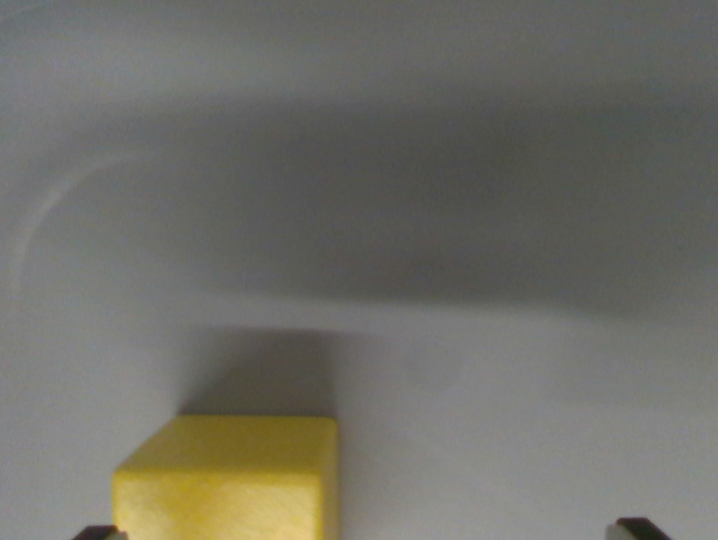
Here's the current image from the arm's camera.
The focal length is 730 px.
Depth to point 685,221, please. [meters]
Approximately 0.187 m

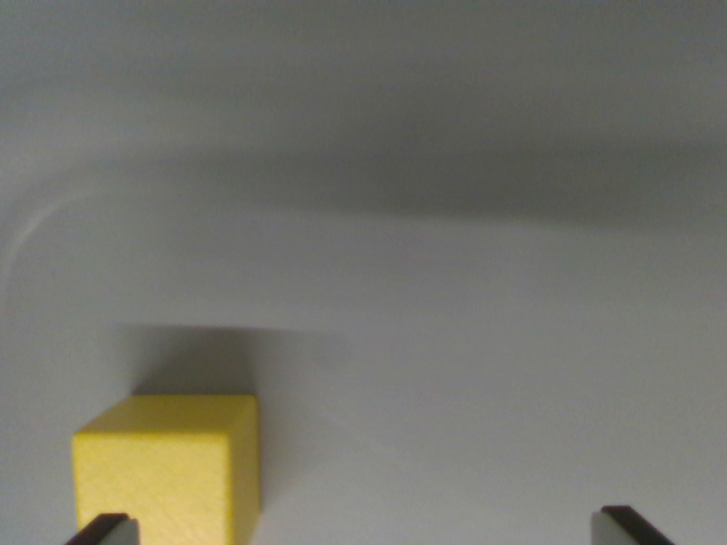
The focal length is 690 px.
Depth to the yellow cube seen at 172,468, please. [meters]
Approximately 0.192 m

